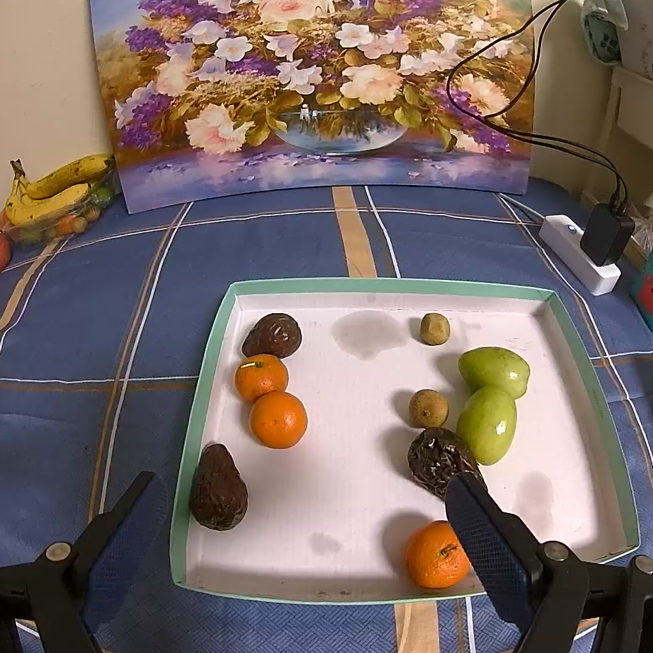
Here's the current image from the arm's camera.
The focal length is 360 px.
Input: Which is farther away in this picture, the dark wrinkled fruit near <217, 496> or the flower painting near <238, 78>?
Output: The flower painting is further.
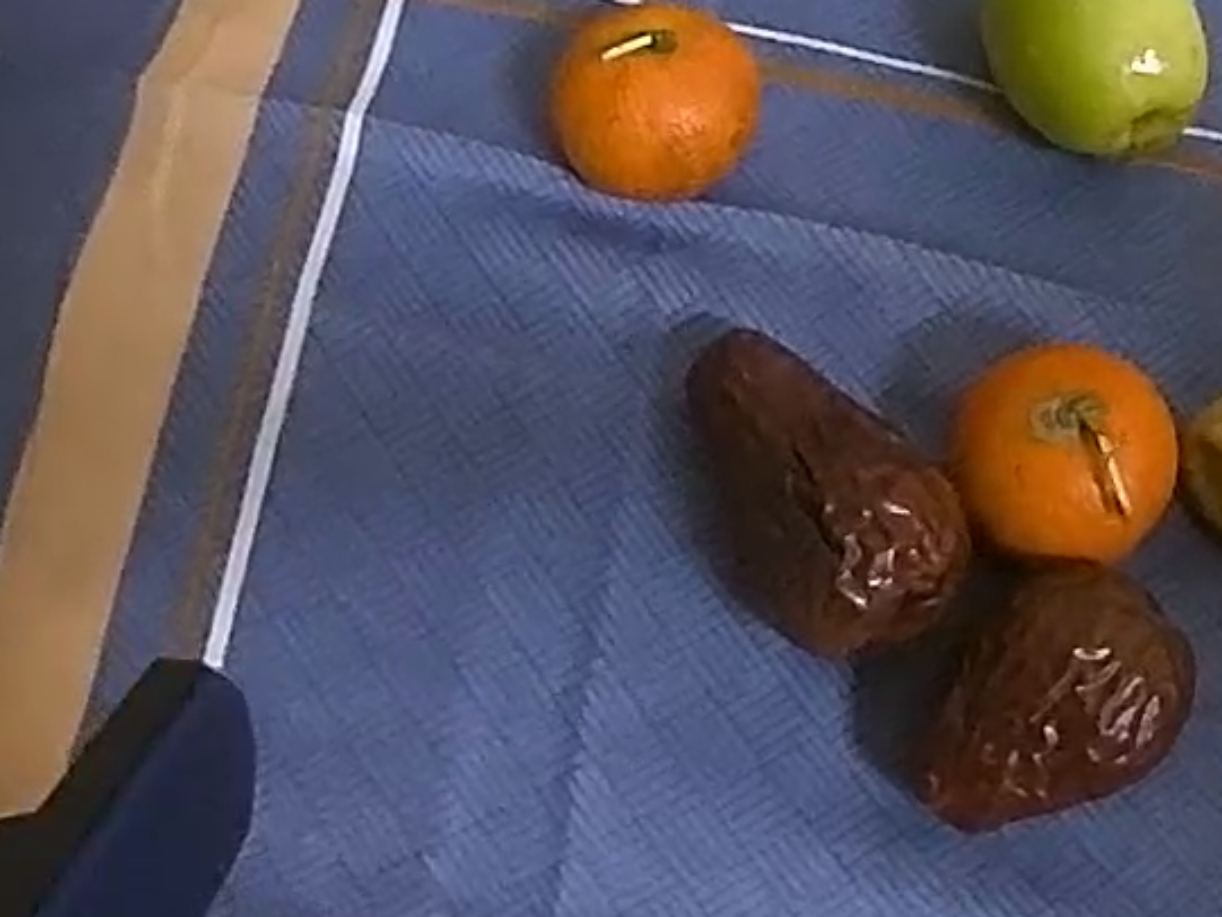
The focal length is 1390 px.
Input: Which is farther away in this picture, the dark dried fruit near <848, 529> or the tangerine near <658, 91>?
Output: The tangerine is further.
